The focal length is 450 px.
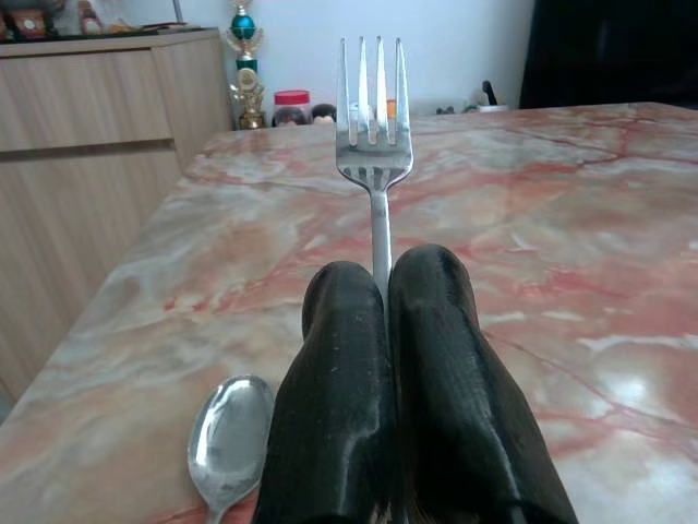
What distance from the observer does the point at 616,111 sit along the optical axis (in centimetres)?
82.2

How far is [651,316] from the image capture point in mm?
280

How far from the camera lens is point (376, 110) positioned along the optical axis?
0.154 meters

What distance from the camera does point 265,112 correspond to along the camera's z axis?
1381 mm

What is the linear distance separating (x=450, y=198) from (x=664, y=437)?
311 millimetres

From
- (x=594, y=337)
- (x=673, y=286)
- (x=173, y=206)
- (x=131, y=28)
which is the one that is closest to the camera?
(x=594, y=337)

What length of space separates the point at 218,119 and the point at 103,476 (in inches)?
43.31

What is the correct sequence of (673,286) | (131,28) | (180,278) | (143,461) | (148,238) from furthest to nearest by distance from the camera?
(131,28) > (148,238) > (180,278) > (673,286) > (143,461)

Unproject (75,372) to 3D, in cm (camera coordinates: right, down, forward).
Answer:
(-16.8, 6.6, 27.0)

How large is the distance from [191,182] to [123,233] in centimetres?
44.0

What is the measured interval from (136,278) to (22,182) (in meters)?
0.689

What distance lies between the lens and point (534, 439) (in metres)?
0.061

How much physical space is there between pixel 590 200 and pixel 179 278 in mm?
399

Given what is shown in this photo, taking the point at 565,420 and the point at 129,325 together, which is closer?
the point at 565,420

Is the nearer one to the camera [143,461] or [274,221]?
[143,461]

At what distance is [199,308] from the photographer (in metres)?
0.320

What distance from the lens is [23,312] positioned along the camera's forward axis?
100.4cm

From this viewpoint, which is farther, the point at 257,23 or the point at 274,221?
the point at 257,23

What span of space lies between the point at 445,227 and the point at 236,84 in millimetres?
1074

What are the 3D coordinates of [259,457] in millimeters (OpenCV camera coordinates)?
(-42, 86, 198)

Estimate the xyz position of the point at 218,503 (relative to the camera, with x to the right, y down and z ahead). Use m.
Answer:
(-0.056, 0.099, 0.185)

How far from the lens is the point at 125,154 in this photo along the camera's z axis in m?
0.844

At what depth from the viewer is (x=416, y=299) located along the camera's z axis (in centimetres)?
8.4
